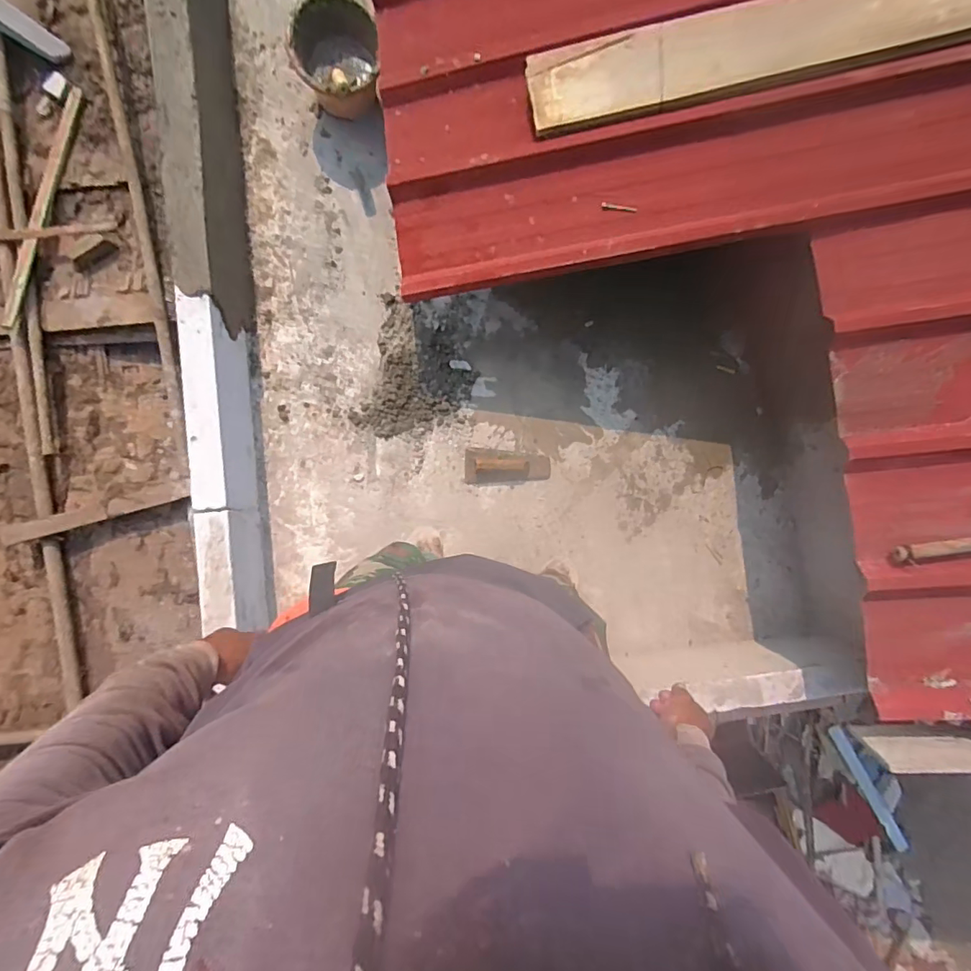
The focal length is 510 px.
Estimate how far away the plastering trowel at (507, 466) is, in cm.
141.1
